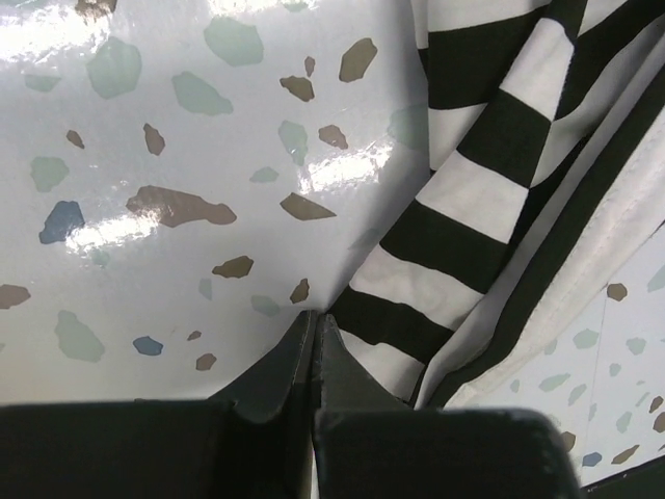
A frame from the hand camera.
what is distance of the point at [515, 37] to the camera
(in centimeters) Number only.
10.3
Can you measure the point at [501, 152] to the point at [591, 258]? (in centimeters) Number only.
4.4
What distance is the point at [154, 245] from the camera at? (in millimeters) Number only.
127
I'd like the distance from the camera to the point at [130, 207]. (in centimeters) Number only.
12.0
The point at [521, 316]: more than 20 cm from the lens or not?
no
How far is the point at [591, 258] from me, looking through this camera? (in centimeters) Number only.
12.0
